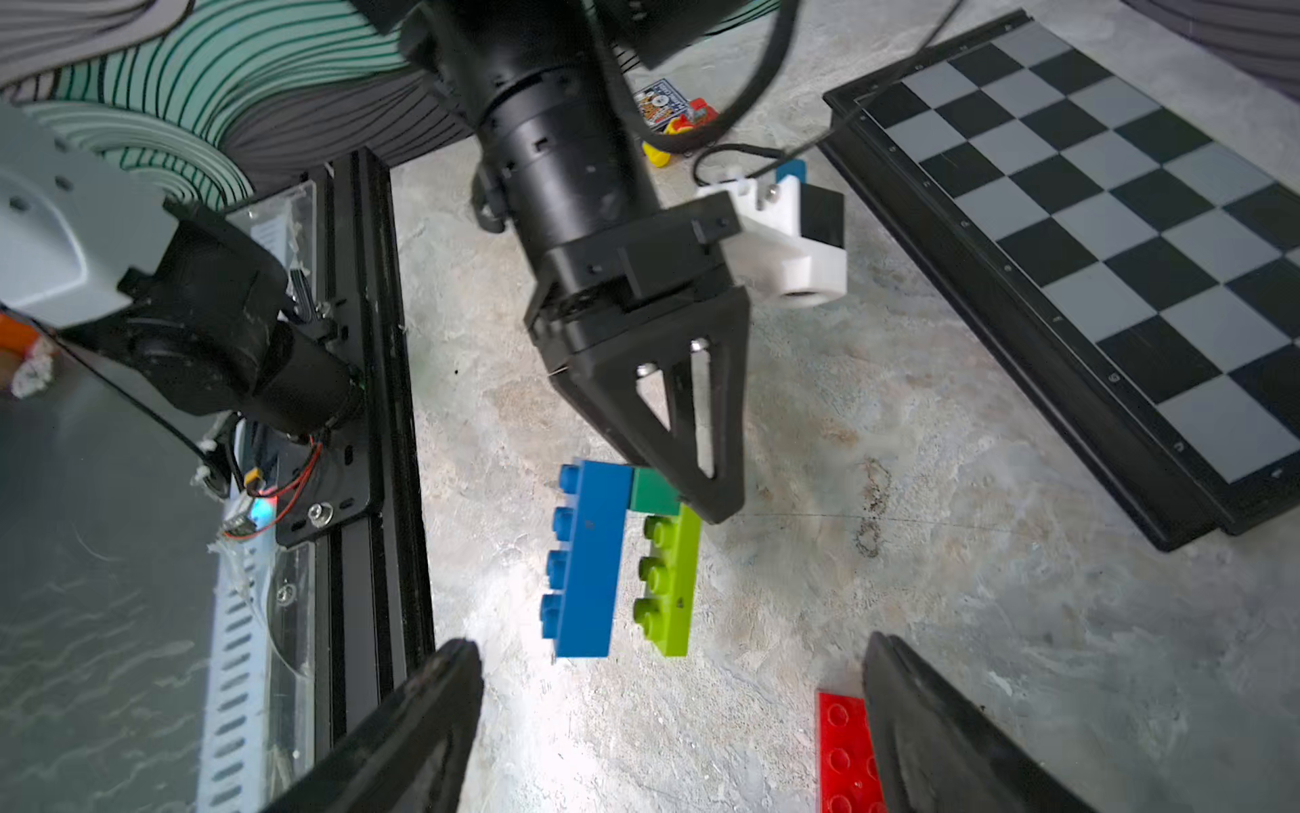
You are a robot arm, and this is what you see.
Side to side, the width of the lime-green brick at pixel (665, 568) is about 0.022 meters.
Along the camera's viewing axis, the lime-green brick at pixel (665, 568) is 0.172 meters out.
The length of the lime-green brick at pixel (665, 568) is about 0.046 meters.
